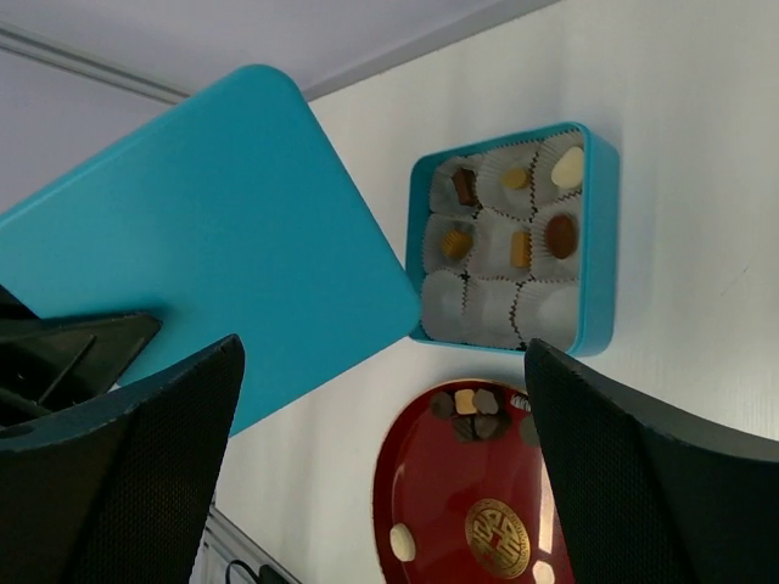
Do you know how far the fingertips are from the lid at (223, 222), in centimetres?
14.5 cm

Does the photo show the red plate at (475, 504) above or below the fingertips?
Below

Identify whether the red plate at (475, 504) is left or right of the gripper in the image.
Right

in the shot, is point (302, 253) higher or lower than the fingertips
Higher

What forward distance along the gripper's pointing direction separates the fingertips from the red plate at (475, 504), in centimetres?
5.6 cm

